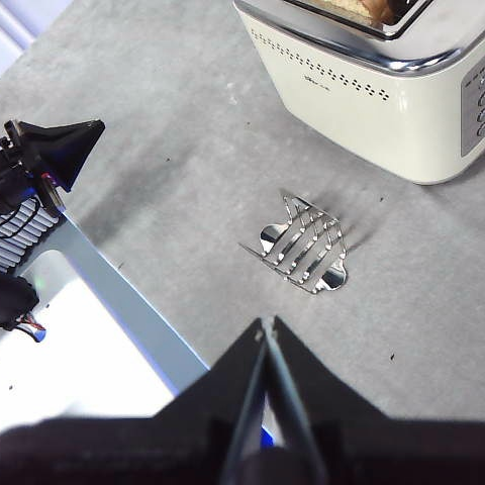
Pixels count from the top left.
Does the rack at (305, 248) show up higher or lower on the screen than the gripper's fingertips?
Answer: The rack at (305, 248) is higher in the image.
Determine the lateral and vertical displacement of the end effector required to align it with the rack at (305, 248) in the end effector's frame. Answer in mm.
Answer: It's 41 millimetres right and 112 millimetres down in the gripper's frame.
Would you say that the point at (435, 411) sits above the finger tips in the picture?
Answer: No.
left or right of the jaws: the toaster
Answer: Right.
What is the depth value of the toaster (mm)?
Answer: About 345 millimetres from the camera.
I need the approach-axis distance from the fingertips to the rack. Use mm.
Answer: That'd be 350 millimetres.
